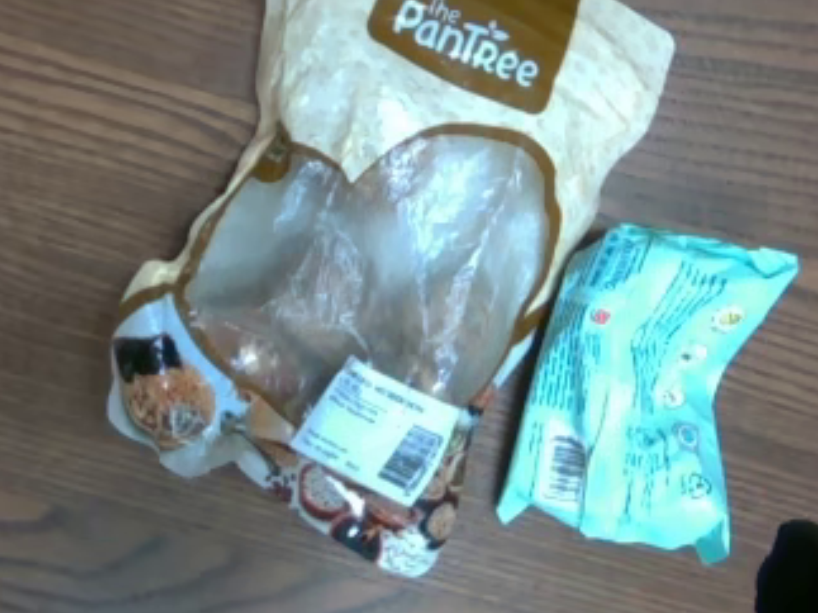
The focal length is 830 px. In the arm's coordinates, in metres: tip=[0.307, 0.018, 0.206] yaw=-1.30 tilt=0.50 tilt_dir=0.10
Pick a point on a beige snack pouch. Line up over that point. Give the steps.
Beige snack pouch: at (320, 340)
Where the gripper would land: (310, 385)
Offset right in the image: about 0.002 m
Offset up in the image: about 0.015 m
Image right, in the arm's axes = (cos(yaw), sin(yaw)) = (cos(-1.30), sin(-1.30)) = (0.267, -0.964)
Image up, in the arm's axes = (-sin(yaw), cos(yaw)) = (0.964, 0.267)
Move = offset right * image right + offset up * image up = 0.002 * (0.267, -0.964) + 0.015 * (0.964, 0.267) = (0.015, 0.002) m
Target = tip + move = (0.307, 0.018) + (0.015, 0.002) = (0.322, 0.020) m
Length of the move = sqrt(0.015^2 + 0.002^2) = 0.015 m
Lined up before the move (within 0.02 m)? 0.015 < 0.02, so yes
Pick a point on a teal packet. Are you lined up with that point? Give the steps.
Teal packet: at (669, 297)
Where the gripper would land: (310, 385)
Offset right in the image: about 0.124 m
Offset up in the image: about 0.031 m
Image right, in the arm's axes = (cos(yaw), sin(yaw)) = (cos(-1.30), sin(-1.30)) = (0.267, -0.964)
Image up, in the arm's axes = (-sin(yaw), cos(yaw)) = (0.964, 0.267)
Move = offset right * image right + offset up * image up = 0.124 * (0.267, -0.964) + 0.031 * (0.964, 0.267) = (0.063, -0.111) m
Target = tip + move = (0.307, 0.018) + (0.063, -0.111) = (0.370, -0.093) m
Length of the move = sqrt(0.063^2 + (-0.111)^2) = 0.128 m
Lined up (within 0.02 m)? 0.128 >= 0.02, so no
